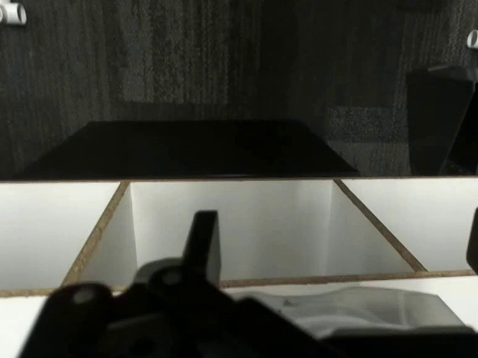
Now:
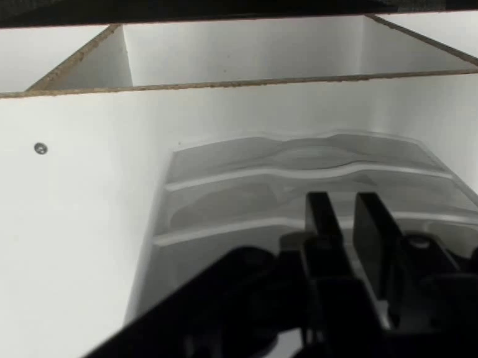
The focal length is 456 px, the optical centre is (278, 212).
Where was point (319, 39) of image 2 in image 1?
[296, 200]
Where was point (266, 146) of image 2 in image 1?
hidden
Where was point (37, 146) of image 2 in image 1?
hidden
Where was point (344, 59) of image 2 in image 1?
[317, 216]
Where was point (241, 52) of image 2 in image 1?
[230, 208]
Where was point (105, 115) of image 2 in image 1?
hidden
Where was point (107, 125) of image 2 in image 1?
hidden
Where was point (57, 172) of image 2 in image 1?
hidden
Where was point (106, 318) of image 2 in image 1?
out of view
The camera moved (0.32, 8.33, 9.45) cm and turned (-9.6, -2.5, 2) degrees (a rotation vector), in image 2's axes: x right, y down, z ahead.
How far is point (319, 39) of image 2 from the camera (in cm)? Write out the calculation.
In image 1: (296, 200)
Lens distortion: small
Without the rotation = (296, 200) rotated by (9.6, 2.5, -2) degrees = (315, 121)
Shift in y = 121 - 39 = 82 px
Pixels from centre = 121 - 212 = -91 px
Depth = (focal length * move down - pixels from centre * move ahead) / shift = (456 * 8.33 - (-91) * 9.45) / 82 = (3798.48 - (-859.95)) / 82 = 4658.43 / 82 = 56.8 cm
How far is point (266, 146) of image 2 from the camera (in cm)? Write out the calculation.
In image 1: hidden, so can't triangulate
Estimated depth ≈ 29.1 cm
